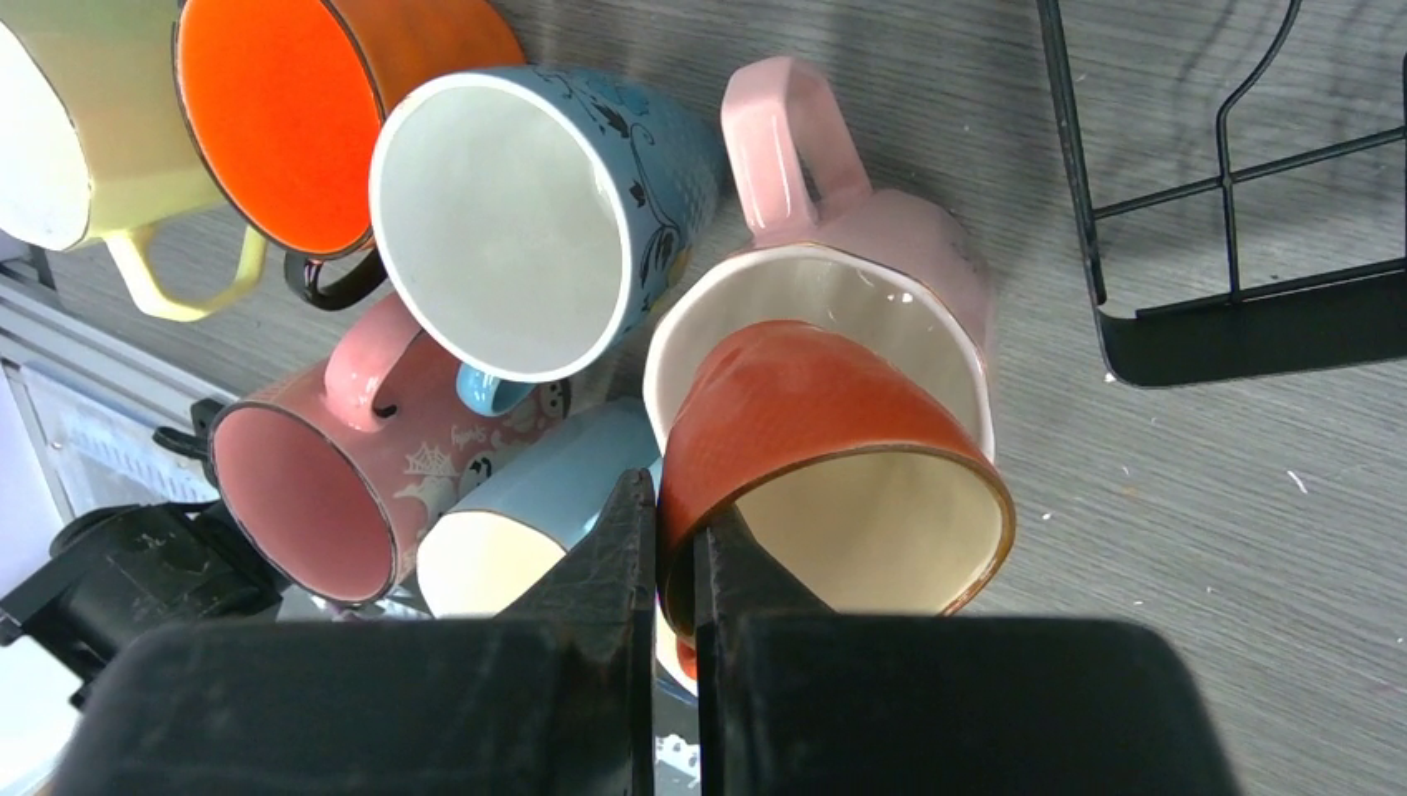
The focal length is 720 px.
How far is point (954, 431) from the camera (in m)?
0.118
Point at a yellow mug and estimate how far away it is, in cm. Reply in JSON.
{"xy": [105, 174], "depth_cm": 23.0}
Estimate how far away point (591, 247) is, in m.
0.198
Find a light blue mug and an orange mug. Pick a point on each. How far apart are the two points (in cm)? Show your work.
Light blue mug: at (550, 169), depth ≈ 19.3 cm
Orange mug: at (818, 443), depth ≈ 10.9 cm
Gap in the image plane ≈ 9.0 cm
Depth gap = 19.3 - 10.9 = 8.4 cm
Distance = √(gap in the image plane² + depth gap²) = √(9.0² + 8.4²) = 12.3 cm
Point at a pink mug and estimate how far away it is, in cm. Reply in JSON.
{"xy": [354, 448], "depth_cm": 23.4}
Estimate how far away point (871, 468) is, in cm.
15.3
